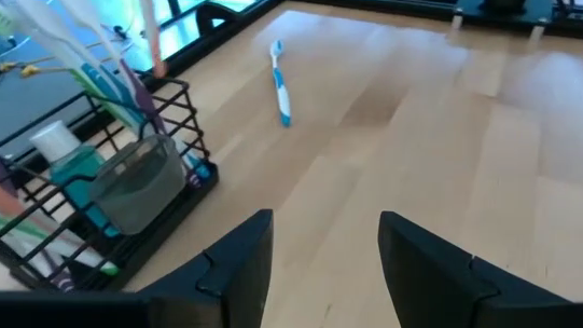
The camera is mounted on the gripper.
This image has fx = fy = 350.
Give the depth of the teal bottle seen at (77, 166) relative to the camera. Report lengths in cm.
24.0
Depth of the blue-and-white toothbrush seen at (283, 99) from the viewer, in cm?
40.3
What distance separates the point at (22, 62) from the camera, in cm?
259.4
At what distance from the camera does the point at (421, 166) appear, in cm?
32.5
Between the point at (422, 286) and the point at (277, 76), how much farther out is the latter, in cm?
36.5
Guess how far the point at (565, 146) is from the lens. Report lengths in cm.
33.1
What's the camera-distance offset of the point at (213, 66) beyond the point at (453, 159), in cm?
16.1
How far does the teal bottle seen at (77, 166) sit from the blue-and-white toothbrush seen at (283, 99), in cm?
22.7
